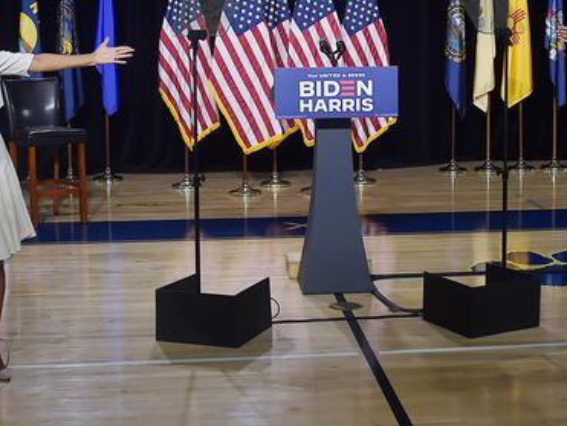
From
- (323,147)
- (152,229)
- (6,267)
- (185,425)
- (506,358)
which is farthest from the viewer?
(152,229)

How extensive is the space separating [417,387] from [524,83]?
6360 millimetres

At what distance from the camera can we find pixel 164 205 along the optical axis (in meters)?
8.57

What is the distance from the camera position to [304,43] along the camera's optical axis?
924 cm

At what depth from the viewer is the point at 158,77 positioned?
10219mm

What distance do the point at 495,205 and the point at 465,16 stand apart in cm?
280

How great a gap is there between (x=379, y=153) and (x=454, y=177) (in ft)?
3.06

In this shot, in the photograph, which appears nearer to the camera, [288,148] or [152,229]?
[152,229]

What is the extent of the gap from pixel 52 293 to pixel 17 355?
1057mm

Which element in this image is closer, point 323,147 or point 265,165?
point 323,147

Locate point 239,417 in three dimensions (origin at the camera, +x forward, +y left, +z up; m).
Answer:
(3.92, 0.16, -0.72)

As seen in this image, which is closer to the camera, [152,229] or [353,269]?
[353,269]

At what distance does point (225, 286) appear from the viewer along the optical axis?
5.88 meters

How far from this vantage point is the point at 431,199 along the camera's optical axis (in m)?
8.72

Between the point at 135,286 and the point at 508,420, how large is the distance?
2587mm

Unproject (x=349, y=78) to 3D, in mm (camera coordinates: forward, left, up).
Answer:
(5167, -310, 634)

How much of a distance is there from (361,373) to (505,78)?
4.36ft

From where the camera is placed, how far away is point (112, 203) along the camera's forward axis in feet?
28.5

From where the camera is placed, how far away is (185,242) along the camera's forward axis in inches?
279

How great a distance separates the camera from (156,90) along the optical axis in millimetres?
10195

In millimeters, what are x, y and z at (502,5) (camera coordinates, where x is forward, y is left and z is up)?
(4992, -1000, 950)

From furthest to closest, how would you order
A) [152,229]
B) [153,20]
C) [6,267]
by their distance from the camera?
[153,20]
[152,229]
[6,267]

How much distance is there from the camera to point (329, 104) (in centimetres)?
518
